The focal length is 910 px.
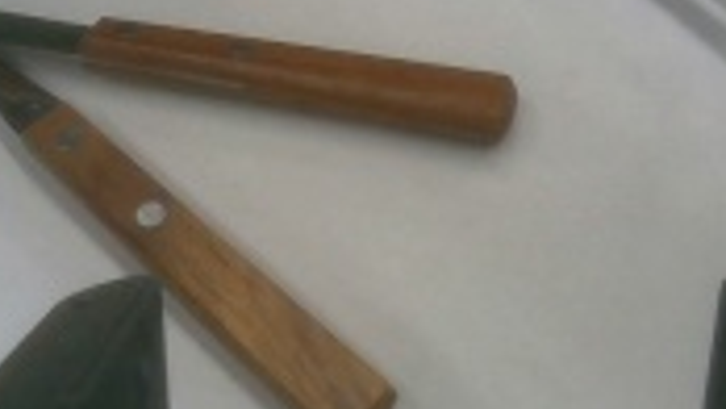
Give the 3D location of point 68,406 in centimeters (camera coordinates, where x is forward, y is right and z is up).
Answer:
(7.4, -2.4, -1.7)

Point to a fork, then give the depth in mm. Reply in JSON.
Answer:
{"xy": [77, 160], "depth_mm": 189}

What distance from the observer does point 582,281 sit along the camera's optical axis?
0.604 ft

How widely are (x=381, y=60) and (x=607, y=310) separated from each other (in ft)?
0.239

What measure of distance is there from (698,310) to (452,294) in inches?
1.93

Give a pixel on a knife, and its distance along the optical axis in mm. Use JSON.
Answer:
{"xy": [160, 56], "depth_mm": 205}

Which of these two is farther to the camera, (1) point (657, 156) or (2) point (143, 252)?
(1) point (657, 156)

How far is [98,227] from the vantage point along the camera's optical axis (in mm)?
194

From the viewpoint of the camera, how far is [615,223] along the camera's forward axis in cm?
19.2

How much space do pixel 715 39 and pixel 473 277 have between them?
8.7 cm

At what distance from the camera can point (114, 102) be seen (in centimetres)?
21.2

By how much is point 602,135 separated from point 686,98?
0.023m

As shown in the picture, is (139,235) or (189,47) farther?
(189,47)

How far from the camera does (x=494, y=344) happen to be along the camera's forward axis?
0.177m

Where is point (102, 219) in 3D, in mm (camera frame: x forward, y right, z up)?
(185, -53, -3)

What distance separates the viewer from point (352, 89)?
199 millimetres

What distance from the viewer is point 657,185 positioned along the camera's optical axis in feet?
0.645

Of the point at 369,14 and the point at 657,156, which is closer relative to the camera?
the point at 657,156

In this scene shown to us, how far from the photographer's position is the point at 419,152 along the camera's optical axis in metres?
0.203
